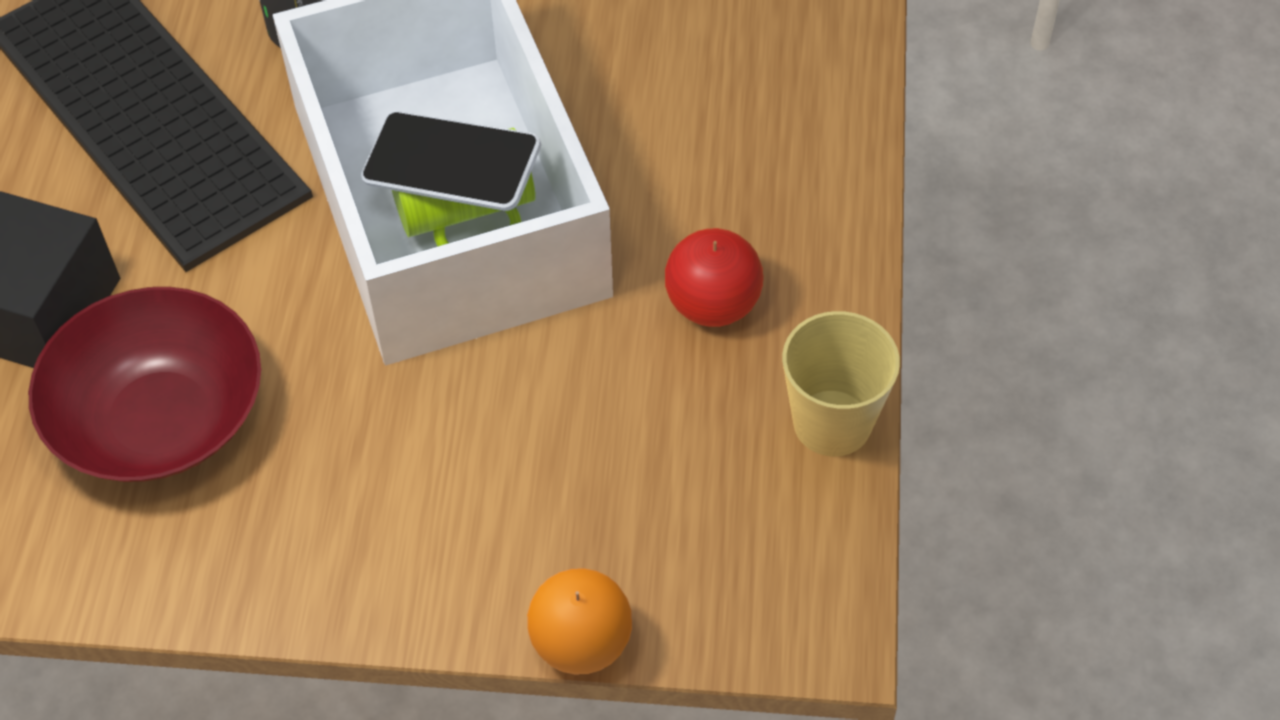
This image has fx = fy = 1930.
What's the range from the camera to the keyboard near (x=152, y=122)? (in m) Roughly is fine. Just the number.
1.7
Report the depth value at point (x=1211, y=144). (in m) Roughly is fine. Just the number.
2.8
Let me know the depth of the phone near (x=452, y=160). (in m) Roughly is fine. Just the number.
1.6
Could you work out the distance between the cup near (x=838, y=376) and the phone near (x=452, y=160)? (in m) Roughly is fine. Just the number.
0.4
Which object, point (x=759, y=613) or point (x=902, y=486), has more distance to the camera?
point (x=902, y=486)
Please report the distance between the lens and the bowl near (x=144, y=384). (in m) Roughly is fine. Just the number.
1.6
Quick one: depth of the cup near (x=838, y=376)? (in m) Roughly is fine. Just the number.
1.6
